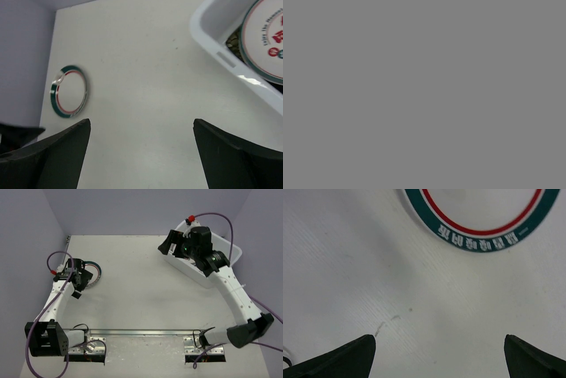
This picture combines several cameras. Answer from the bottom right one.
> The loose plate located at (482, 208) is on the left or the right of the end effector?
Right
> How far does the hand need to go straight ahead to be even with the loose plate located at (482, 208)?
17.9 cm
